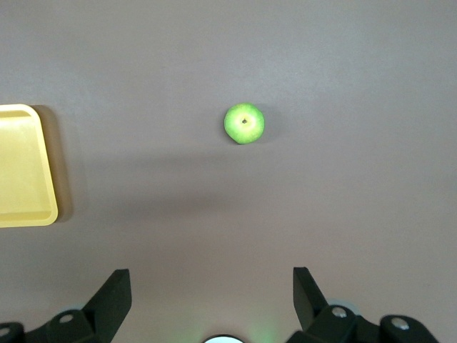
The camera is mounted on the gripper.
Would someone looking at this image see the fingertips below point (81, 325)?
No.

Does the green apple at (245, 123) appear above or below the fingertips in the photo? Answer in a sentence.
In the photo, the green apple at (245, 123) is above the fingertips.

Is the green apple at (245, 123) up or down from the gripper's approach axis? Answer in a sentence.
In the tool frame, pointing straight at the green apple at (245, 123) requires the gripper to move up.

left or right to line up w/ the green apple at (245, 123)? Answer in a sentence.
With the gripper as reference, the green apple at (245, 123) sits to the right.

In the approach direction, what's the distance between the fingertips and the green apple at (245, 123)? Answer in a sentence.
Along the tool axis, the green apple at (245, 123) sits beyond the tool tip by 36.6 centimeters.

